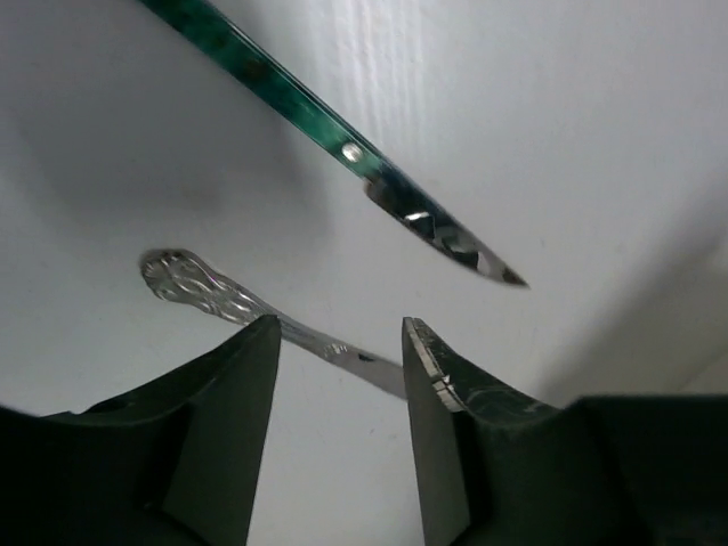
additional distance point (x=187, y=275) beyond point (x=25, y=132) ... 47 mm
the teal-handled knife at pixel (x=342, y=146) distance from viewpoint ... 178 mm
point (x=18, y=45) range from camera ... 134 mm
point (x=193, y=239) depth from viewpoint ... 188 mm
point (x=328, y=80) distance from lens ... 161 mm
